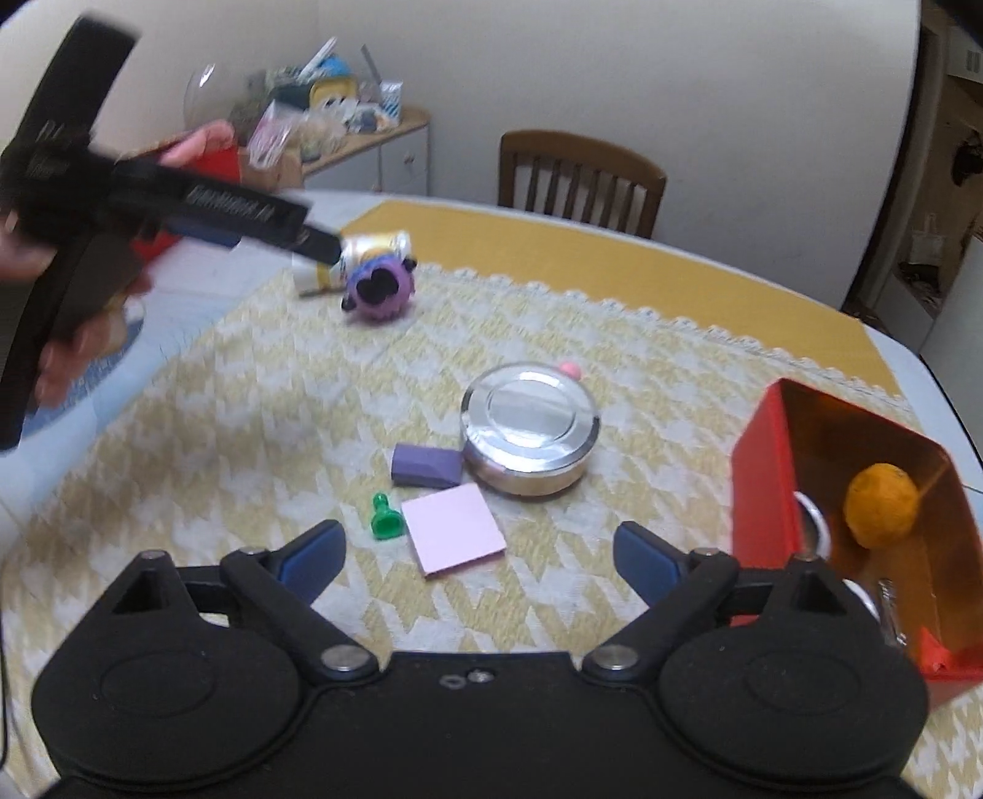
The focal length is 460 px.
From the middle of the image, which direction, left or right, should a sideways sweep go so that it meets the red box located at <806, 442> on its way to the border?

Right.

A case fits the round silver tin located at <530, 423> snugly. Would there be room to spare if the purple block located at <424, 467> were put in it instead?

Yes.

